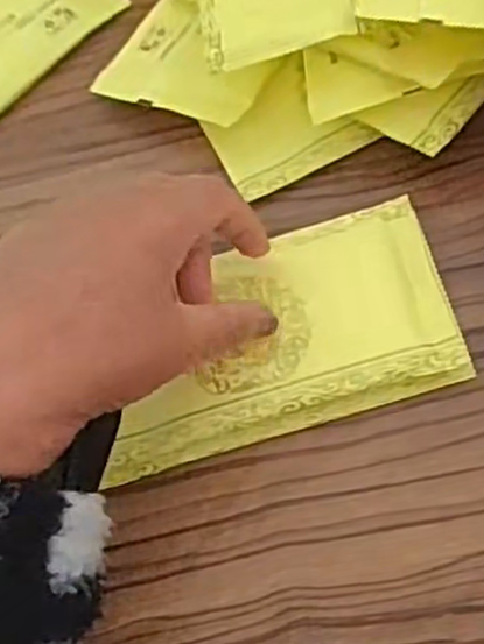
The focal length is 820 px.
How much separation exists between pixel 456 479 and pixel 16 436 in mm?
180

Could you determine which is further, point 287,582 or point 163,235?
point 287,582

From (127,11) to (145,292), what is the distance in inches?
10.21

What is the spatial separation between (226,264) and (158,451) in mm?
91

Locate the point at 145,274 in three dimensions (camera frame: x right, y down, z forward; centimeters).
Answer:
(-3.3, -1.6, 29.3)

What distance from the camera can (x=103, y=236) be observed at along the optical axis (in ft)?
0.962

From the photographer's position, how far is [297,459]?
359 mm

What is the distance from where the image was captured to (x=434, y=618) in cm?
31.5

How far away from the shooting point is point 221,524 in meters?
0.350

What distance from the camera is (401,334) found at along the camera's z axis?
0.355 m

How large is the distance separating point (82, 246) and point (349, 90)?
179mm

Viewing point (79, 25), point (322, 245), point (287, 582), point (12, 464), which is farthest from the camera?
point (79, 25)

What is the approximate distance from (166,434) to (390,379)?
100 mm

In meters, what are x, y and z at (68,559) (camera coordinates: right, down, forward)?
(-0.057, 0.079, 0.271)

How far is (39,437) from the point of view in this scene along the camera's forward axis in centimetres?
26.7

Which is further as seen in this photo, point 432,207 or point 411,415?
point 432,207

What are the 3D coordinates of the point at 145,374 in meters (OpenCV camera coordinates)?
(-0.033, 0.019, 0.288)

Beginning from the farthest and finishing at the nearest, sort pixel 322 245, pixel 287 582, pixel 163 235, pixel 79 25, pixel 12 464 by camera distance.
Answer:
pixel 79 25
pixel 322 245
pixel 287 582
pixel 163 235
pixel 12 464

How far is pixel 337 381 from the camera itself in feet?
1.151

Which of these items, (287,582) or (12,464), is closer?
(12,464)

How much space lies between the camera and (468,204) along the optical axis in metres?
0.398

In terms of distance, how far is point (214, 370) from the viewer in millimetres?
360

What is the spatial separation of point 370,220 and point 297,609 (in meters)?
0.177
